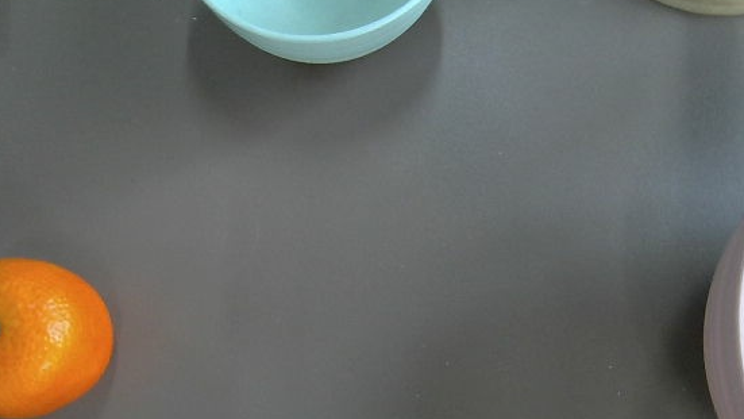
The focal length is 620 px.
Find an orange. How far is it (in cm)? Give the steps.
Pixel: (29, 338)
Edges: (31, 260), (31, 418)
Span in pixels = 418 − 260 = 158 px
True span ≈ 7.0 cm
Distance from the camera = focal length × true span / span in pixels = 620 × 7.0 / 158 = 27.5 cm
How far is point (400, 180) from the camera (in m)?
0.322
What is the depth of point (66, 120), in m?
0.336
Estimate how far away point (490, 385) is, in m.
0.303
